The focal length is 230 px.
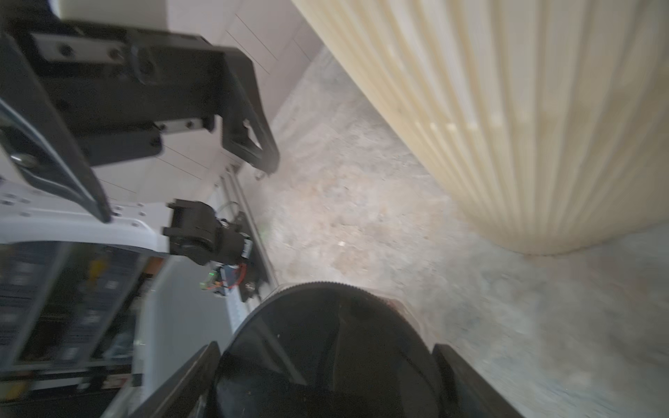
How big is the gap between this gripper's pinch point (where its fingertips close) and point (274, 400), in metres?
0.025

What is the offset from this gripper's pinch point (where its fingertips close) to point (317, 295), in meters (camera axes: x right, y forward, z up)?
(-0.004, 0.006, 0.021)

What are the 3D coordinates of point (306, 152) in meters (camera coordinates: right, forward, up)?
(-0.039, 0.496, 0.136)

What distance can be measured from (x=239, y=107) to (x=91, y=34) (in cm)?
8.1

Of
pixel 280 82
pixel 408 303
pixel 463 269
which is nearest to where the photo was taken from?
pixel 463 269

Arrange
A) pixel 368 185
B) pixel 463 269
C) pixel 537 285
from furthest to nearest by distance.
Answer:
pixel 368 185, pixel 463 269, pixel 537 285

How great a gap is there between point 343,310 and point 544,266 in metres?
0.206

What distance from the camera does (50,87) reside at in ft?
0.406

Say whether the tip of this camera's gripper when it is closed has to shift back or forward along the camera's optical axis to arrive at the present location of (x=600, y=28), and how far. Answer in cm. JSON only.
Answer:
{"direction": "back", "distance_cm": 4.6}

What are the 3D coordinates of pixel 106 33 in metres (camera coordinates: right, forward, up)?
(-0.123, 0.132, 0.099)

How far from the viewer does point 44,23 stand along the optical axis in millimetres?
120

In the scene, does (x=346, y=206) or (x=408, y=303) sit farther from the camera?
(x=346, y=206)

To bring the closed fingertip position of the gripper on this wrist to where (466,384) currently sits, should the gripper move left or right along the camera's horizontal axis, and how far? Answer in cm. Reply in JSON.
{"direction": "right", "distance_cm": 4.4}

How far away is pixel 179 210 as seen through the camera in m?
0.406

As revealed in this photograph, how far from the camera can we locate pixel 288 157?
0.537m

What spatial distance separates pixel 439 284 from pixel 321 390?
0.653 ft

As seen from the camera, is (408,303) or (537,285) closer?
(537,285)

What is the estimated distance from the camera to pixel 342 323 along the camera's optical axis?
0.097 metres

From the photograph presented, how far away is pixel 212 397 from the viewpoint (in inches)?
3.18

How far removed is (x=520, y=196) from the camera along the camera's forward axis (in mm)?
122

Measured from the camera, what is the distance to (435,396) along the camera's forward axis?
0.082 metres

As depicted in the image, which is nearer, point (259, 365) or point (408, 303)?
point (259, 365)

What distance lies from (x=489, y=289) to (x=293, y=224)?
0.318 meters

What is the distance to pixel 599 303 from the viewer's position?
174 millimetres

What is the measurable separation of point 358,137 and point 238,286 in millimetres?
344

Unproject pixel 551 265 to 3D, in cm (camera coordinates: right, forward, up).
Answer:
(19.1, 19.6, -3.4)

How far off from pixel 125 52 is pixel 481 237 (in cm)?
31.0
